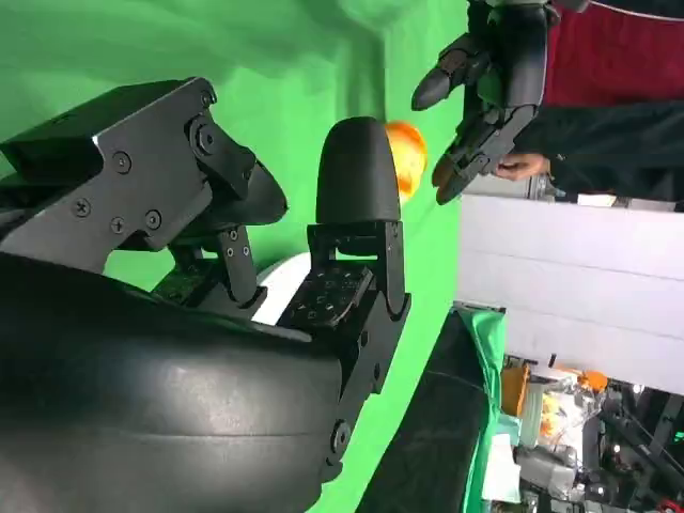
### How far is the point at (31, 121) from me, looking through this camera? No need to be exact. Reply in plain English.
It's roughly 16 cm from the lens.

### depth from camera for the point at (512, 46)
No need to be exact. Reply in plain English.
Maybe 30 cm.

### distance from the point at (501, 133) to the point at (460, 72)? No need to be exact. Reply in plain English.
Looks like 6 cm.

### I want the one farther from the camera, the point at (527, 76) or the point at (75, 97). Reply in plain English.
The point at (527, 76) is the more distant one.

### distance from camera to the point at (531, 28)? No need to be exact. Reply in plain English.
Depth: 29 cm.

### distance from camera to the point at (501, 133)? No need to be exact. Reply in plain English.
It's roughly 32 cm from the lens.

